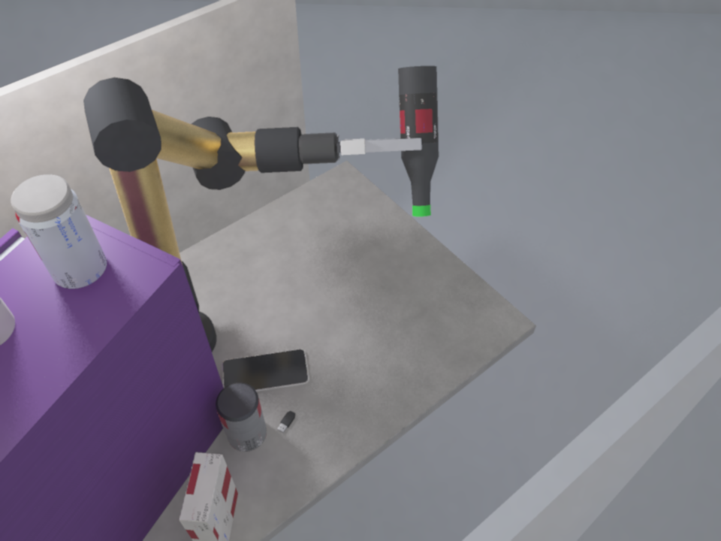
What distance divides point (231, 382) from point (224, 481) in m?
0.241

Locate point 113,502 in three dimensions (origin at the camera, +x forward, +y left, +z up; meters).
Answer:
(0.892, 0.329, -0.308)

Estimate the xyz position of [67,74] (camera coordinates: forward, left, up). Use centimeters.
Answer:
(116.2, 50.7, 33.8)

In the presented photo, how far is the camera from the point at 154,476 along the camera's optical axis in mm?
971

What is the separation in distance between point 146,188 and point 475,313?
2.164 feet

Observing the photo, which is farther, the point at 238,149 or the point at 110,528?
the point at 238,149

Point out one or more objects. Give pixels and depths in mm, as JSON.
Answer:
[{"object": "box", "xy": [209, 500], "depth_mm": 900}, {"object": "phone", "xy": [268, 370], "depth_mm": 1189}]

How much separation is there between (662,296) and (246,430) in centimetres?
161.3

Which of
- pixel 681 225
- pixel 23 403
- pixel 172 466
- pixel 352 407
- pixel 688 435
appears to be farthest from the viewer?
pixel 681 225

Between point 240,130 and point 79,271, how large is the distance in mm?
810

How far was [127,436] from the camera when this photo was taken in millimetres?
859

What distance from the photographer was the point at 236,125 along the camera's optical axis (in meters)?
1.490

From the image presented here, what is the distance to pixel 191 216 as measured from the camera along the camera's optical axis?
1580 mm

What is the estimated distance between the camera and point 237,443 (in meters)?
1.079

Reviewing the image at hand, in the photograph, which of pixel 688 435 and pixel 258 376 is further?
pixel 688 435

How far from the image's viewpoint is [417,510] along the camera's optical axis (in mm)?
1744

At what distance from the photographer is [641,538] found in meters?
1.703

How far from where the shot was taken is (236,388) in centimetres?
104.1
